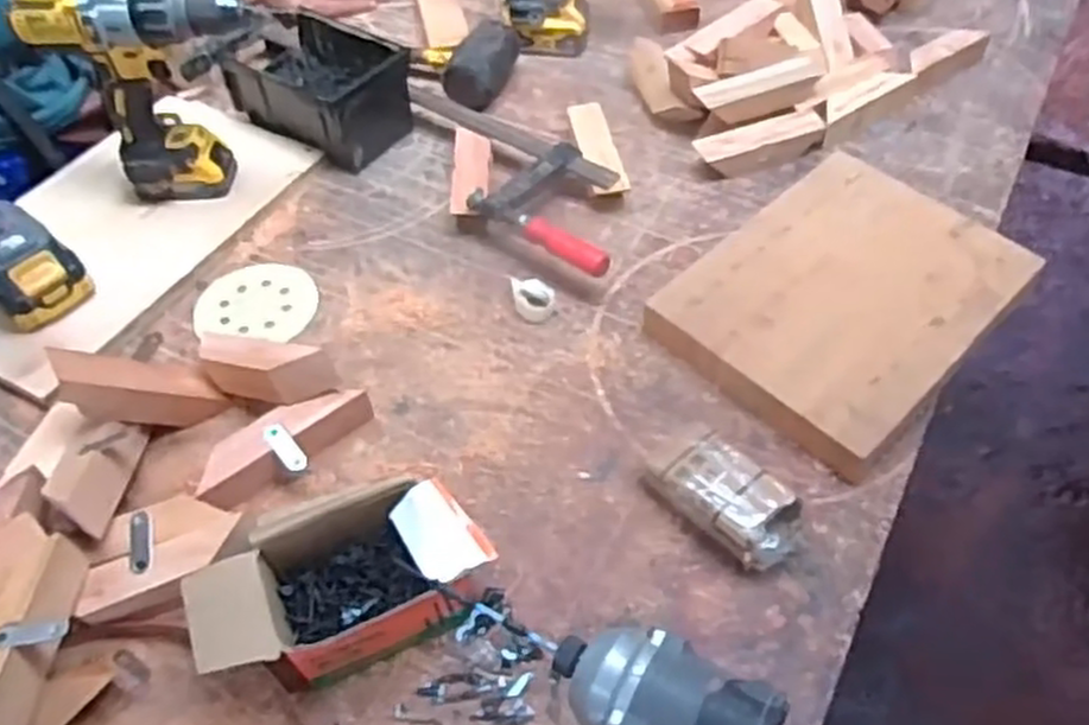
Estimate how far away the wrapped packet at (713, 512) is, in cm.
71.6
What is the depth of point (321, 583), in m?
0.619
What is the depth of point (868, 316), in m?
0.846
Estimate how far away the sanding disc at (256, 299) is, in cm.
89.2
